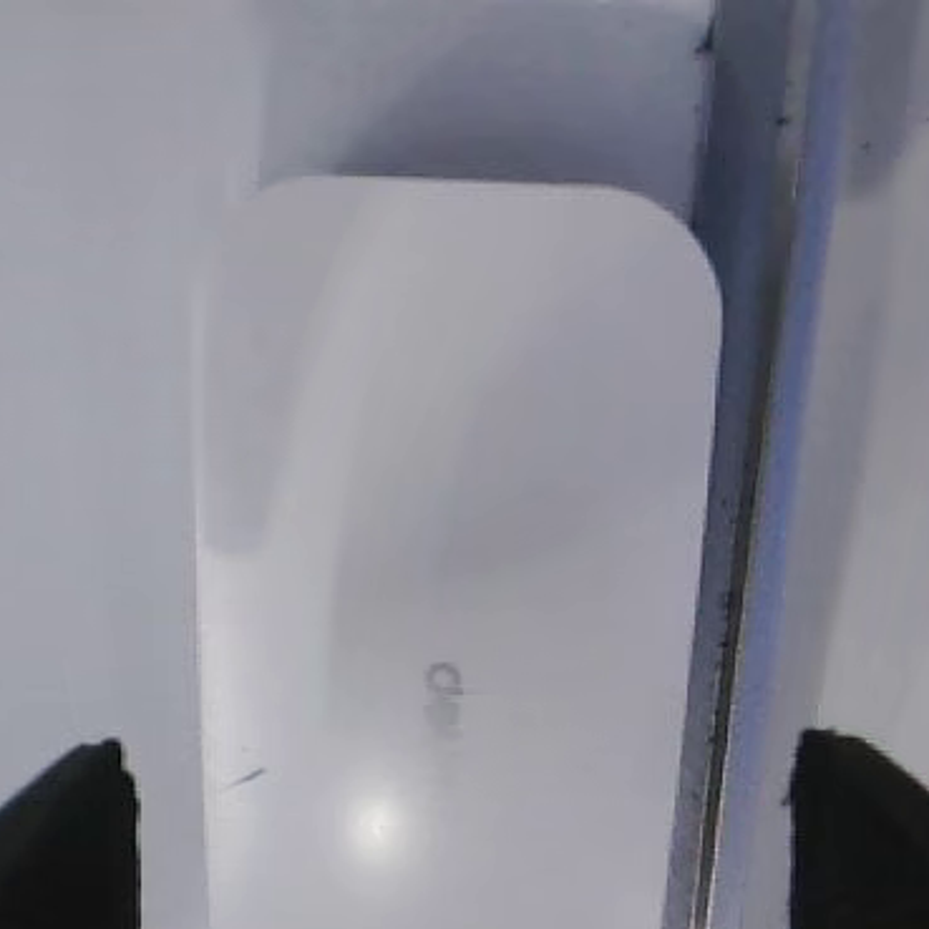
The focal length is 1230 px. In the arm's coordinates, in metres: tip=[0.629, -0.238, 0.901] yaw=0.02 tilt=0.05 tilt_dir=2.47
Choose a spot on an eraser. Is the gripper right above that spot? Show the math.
Eraser: pixel (451, 504)
Where the gripper would land: (463, 640)
Gap right in the image ~ -0.002 m
Gap up in the image ~ 0.018 m
Image right, in the arm's axes = (cos(yaw), sin(yaw)) = (cos(0.02), sin(0.02)) = (1.000, 0.020)
Image up, in the arm's axes = (-sin(yaw), cos(yaw)) = (-0.020, 1.000)
Move = gap right * image right + gap up * image up = -0.002 * (1.000, 0.020) + 0.018 * (-0.020, 1.000) = (-0.002, 0.018) m
New position = tip + move = (0.629, -0.238) + (-0.002, 0.018) = (0.627, -0.220) m
Distance to move = sqrt((-0.002)**2 + 0.018**2) = 0.018 m
Lined up (within 0.02 m)? 0.018 < 0.02, so yes
